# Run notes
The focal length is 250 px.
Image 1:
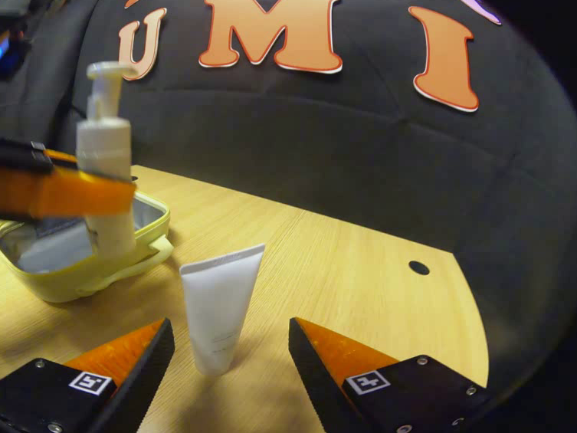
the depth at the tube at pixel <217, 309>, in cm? 15.4cm
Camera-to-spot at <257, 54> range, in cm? 44.8cm
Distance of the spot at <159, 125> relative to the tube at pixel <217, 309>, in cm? 69.2cm
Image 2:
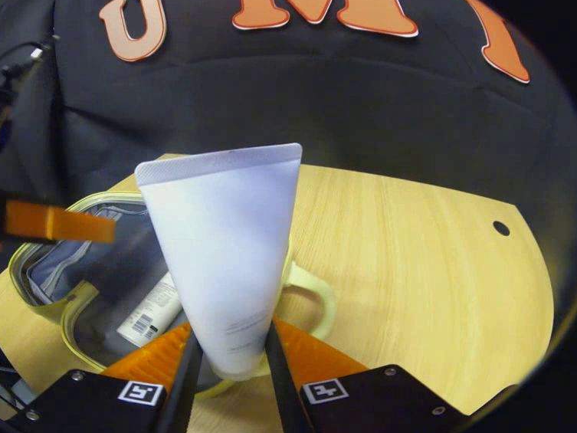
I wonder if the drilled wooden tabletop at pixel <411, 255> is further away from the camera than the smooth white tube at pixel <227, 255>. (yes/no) yes
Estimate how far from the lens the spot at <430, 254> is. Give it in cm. 37.7cm
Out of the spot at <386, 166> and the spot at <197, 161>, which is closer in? the spot at <197, 161>
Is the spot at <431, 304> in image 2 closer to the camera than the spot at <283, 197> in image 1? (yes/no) yes
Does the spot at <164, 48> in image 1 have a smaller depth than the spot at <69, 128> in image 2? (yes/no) yes
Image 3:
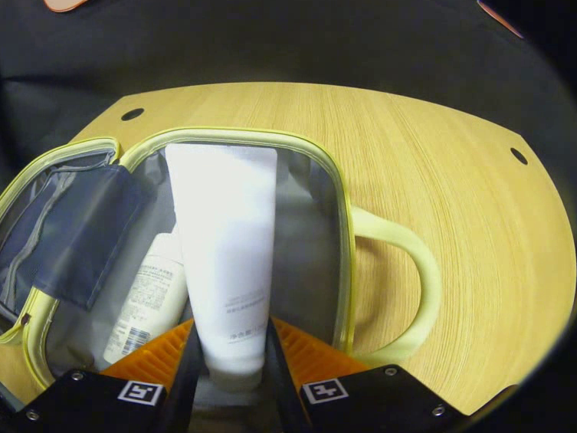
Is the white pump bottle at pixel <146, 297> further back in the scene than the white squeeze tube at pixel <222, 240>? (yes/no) yes
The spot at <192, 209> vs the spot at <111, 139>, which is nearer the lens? the spot at <192, 209>
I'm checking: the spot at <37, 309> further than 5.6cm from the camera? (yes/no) yes
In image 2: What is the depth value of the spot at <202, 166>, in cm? 6.0cm
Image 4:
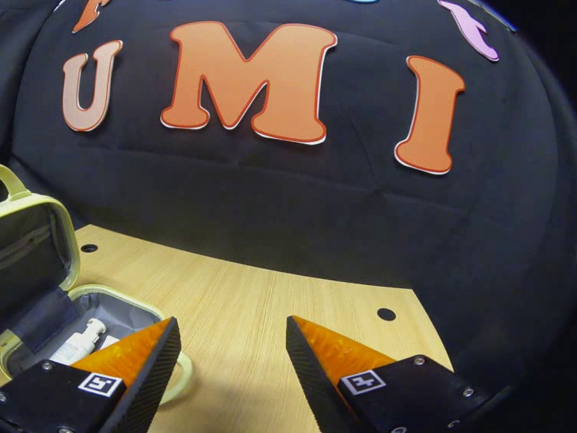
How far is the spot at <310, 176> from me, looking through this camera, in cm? 50.9cm
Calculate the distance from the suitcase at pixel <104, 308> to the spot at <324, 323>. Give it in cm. 45.5cm
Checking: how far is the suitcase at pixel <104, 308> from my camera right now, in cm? 33.5cm
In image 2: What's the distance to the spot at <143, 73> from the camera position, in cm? 44.4cm
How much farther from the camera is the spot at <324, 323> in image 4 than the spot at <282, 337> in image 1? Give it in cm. 22.3cm
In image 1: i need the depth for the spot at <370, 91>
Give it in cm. 43.5cm
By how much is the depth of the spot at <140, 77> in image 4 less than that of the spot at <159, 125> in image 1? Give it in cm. 21.3cm
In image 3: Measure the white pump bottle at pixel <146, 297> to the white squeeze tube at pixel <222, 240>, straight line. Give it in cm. 11.2cm
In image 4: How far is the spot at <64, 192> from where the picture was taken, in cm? 54.2cm
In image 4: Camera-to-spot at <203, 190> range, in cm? 53.6cm
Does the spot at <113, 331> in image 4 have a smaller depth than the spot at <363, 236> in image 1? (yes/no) yes
